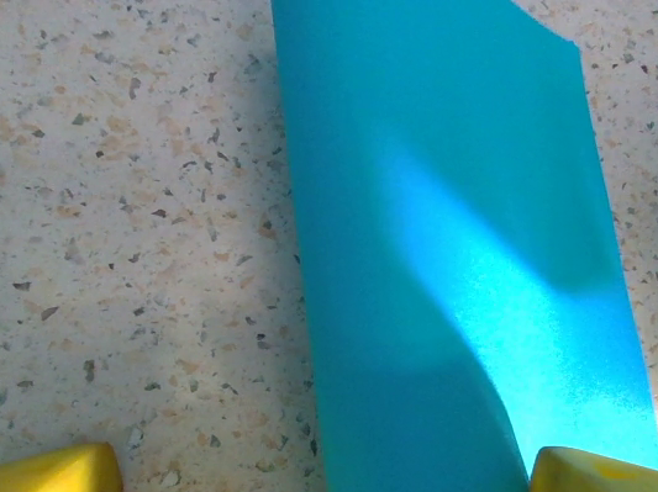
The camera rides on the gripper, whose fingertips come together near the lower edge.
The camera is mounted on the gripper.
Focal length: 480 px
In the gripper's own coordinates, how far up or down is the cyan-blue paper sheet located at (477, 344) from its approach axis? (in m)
up by 0.02m

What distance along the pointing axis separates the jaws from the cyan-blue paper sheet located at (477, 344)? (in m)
roughly 0.02m

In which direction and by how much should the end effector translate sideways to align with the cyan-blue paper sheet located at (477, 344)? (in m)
right by 0.03m

